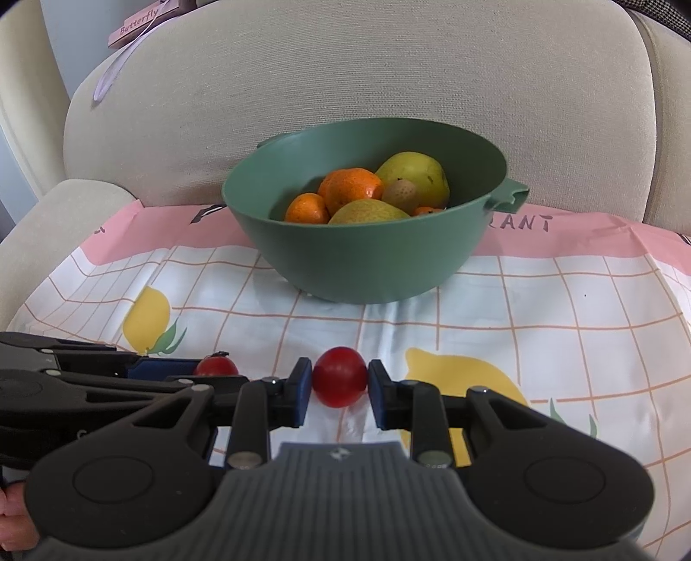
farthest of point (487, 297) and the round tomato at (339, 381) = Point (487, 297).
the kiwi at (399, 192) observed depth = 21 centimeters.
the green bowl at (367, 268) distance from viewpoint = 16 centimeters.
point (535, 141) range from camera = 26 centimeters.
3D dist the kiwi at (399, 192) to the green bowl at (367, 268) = 7 centimeters.
